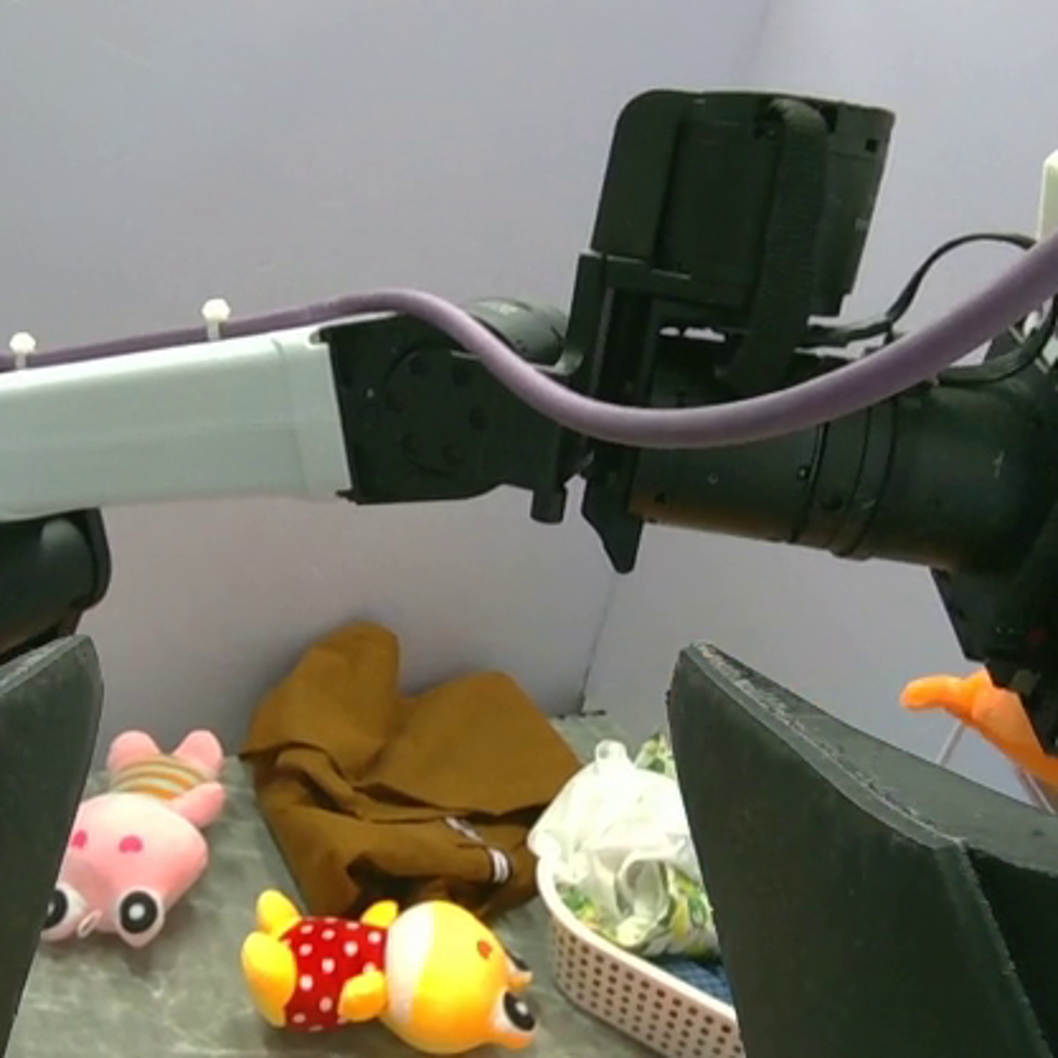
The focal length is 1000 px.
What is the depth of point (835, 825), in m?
0.090
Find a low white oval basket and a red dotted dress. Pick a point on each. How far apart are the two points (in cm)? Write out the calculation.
Low white oval basket: at (610, 983), depth ≈ 70.9 cm
Red dotted dress: at (333, 950), depth ≈ 67.3 cm
Gap across the image ≈ 19.8 cm
Depth gap = 70.9 − 67.3 = 3.6 cm
Total distance = √(gap across the image² + depth gap²) = √(19.8² + 3.6²) = 20.1 cm
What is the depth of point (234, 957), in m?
0.736
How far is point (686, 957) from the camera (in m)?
0.714
